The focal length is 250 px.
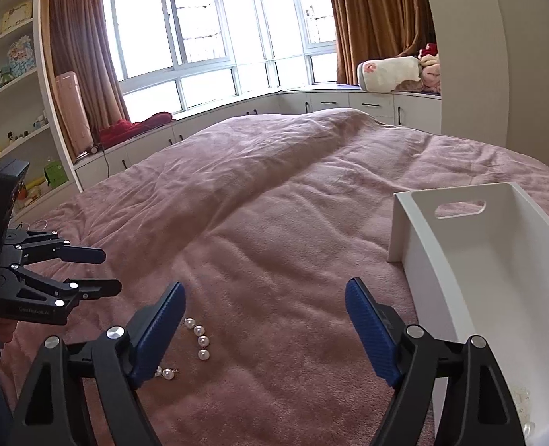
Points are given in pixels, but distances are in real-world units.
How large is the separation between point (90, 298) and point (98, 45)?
6.601 ft

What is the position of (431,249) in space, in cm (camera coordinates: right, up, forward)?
(12.1, -2.1, 15.9)

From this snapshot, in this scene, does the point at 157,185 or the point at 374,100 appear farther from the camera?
the point at 374,100

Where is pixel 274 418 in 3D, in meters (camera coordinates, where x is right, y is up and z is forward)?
(0.002, -0.165, 0.158)

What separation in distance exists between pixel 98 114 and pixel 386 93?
2.018 metres

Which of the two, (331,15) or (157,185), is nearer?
(157,185)

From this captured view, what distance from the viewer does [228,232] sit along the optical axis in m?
0.350

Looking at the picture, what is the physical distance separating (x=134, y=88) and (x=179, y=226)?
198.9 centimetres

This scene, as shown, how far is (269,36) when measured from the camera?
7.523ft

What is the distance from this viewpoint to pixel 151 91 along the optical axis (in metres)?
1.755

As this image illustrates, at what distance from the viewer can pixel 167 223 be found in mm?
371

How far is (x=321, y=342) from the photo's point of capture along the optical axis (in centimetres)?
20.9

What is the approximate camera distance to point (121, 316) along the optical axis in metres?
0.244

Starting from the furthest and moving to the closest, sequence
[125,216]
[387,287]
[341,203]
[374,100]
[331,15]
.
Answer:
[331,15] → [374,100] → [125,216] → [341,203] → [387,287]

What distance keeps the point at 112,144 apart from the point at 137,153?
19.3 centimetres

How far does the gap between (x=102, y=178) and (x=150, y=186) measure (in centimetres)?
88.4

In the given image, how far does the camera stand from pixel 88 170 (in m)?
1.119

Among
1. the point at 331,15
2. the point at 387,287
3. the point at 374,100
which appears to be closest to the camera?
the point at 387,287

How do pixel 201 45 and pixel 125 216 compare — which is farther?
pixel 201 45

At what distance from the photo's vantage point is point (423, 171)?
17.48 inches

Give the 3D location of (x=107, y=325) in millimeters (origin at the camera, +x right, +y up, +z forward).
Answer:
(-204, -129, 230)

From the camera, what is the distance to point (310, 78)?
7.462 feet

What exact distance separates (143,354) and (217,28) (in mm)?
2902
